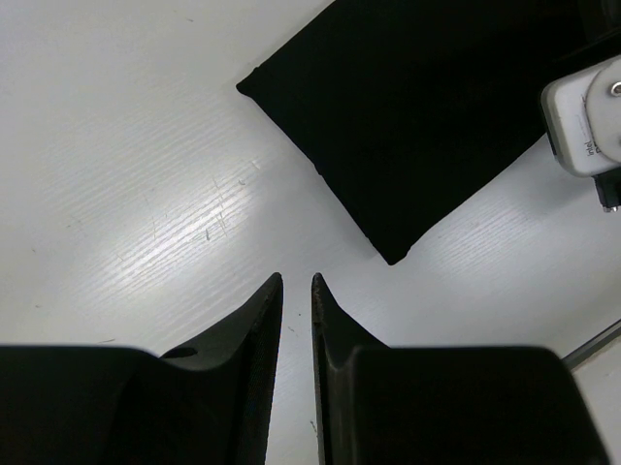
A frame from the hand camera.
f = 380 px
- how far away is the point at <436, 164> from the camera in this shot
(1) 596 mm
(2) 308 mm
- 2
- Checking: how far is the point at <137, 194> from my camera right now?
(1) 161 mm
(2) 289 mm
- 2
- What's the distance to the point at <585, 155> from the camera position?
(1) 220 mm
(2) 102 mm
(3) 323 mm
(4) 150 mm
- 4
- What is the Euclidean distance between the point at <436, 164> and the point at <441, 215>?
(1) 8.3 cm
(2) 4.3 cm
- 2
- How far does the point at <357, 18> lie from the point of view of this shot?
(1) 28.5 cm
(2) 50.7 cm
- 1
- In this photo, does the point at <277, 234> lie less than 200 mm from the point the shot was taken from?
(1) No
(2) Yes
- 1
